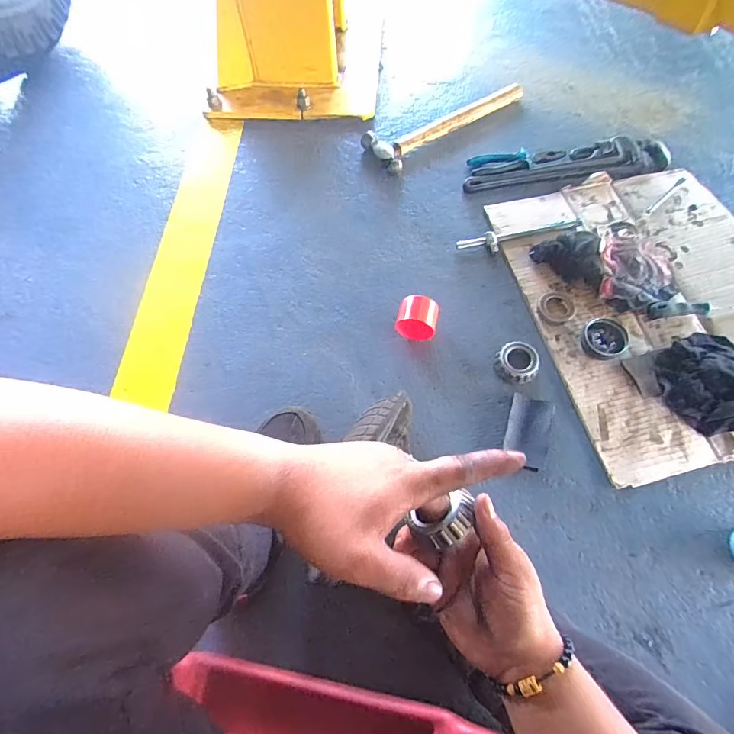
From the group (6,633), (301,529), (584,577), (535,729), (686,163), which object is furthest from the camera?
(686,163)

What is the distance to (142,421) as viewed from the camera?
0.757ft

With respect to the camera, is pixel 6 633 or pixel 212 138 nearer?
pixel 6 633

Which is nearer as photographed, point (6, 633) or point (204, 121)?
point (6, 633)

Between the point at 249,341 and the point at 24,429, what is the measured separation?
0.583 meters

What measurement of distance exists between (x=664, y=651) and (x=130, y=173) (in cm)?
123.6

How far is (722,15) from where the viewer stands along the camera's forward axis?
52.6cm

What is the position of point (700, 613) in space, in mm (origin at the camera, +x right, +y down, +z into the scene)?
(438, 324, 574)

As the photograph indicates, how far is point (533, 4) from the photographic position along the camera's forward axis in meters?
1.162

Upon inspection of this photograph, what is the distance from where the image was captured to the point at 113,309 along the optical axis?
79.8 centimetres

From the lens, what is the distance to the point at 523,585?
312mm

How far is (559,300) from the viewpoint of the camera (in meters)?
0.759

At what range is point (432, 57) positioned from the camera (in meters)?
1.084

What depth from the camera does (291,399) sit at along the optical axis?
28.08 inches

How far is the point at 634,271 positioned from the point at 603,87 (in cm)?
54.3

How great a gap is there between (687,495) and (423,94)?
97.0 centimetres

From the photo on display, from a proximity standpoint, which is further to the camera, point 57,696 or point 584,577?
point 584,577

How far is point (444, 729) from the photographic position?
18.66 inches

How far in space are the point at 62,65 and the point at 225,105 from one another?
47.4 cm

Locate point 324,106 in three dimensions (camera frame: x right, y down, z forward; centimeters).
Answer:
(-9.4, -58.1, 97.7)

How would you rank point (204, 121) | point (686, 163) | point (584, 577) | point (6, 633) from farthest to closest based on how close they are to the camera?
point (204, 121) > point (686, 163) > point (584, 577) > point (6, 633)

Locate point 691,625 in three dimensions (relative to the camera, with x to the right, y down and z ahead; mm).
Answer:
(423, 336, 570)

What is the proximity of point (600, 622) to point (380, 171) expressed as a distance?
2.815 feet
